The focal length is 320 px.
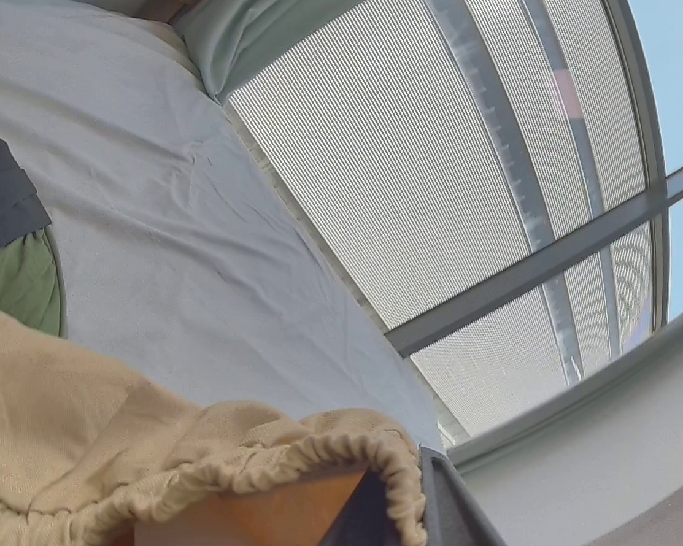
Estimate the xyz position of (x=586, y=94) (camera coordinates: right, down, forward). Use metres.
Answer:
(1.024, -0.806, 1.013)

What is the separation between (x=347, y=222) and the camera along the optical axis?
1295 mm

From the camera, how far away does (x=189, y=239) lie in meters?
0.548

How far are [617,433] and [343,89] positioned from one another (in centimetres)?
232.7

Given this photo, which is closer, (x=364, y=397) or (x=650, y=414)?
(x=364, y=397)

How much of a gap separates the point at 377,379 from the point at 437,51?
46.67 inches

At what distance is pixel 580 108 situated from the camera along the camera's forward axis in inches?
41.16

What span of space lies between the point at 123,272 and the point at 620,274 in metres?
2.055

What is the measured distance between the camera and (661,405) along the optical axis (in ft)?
4.023

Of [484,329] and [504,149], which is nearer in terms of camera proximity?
[504,149]

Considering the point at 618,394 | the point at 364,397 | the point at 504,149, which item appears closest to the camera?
the point at 364,397

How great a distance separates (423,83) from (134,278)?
110.7 centimetres

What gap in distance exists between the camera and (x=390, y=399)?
1032 mm

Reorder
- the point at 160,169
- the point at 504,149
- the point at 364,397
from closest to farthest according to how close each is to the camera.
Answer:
the point at 160,169 < the point at 364,397 < the point at 504,149

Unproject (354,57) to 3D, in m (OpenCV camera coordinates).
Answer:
(0.019, -0.755, 0.998)

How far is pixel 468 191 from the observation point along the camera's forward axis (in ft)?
4.069

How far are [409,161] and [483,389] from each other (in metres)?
1.335

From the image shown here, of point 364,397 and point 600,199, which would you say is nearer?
point 364,397

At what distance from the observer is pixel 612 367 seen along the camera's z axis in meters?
1.477

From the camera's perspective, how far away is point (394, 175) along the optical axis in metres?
1.209

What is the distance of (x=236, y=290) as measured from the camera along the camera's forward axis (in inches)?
24.17

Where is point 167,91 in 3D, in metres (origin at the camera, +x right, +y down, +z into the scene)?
(-0.445, -0.444, 0.700)

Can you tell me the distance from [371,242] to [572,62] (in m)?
1.169
